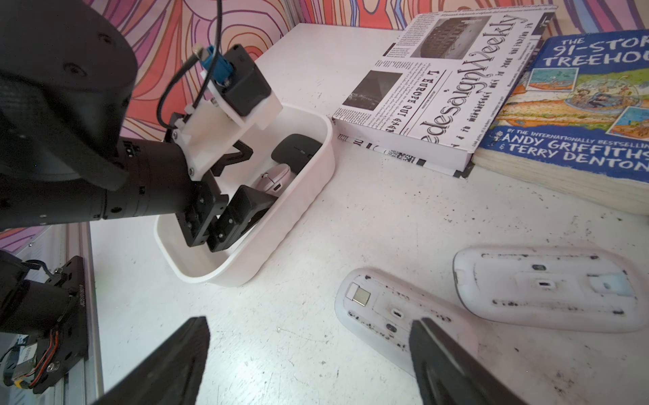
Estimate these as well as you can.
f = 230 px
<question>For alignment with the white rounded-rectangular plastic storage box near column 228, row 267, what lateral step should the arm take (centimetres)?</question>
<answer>Left: 8.8 cm</answer>
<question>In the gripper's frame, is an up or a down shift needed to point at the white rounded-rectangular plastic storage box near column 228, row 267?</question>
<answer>Down</answer>
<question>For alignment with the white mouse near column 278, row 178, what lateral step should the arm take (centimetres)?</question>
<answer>Left: 4.5 cm</answer>
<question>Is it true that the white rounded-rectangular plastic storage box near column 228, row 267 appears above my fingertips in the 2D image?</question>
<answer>Yes</answer>
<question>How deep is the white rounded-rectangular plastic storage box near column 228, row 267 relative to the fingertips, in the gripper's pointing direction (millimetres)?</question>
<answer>115 mm</answer>
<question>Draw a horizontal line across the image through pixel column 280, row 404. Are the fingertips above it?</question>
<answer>Yes</answer>
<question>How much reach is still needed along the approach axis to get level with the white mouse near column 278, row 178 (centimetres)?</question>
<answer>19.6 cm</answer>
